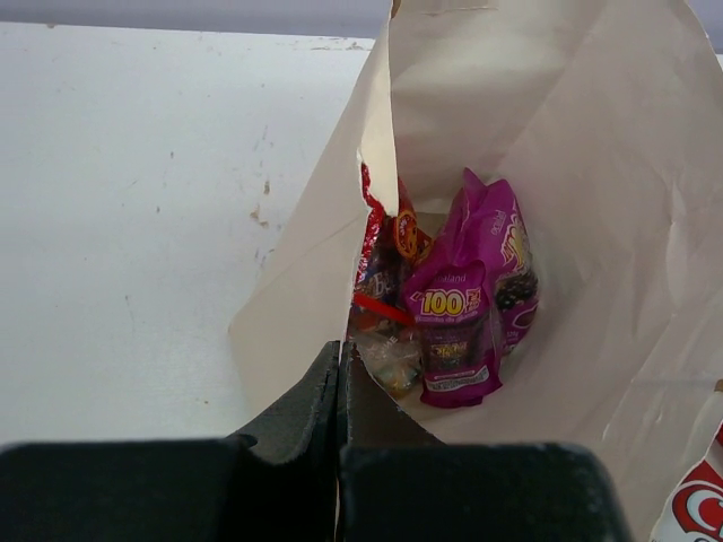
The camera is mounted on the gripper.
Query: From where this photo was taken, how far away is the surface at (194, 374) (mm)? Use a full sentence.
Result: The surface at (194, 374) lies at roughly 390 mm from the camera.
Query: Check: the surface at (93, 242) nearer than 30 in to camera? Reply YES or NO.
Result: YES
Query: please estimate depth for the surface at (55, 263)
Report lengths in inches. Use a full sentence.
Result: The distance between the lens and the surface at (55, 263) is 16 in.
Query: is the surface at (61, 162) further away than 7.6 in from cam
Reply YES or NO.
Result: YES
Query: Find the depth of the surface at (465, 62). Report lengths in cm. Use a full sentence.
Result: Seen from the camera, the surface at (465, 62) lies at a depth of 26 cm.
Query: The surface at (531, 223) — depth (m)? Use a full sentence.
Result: Measured from the camera, the surface at (531, 223) is 0.35 m away.
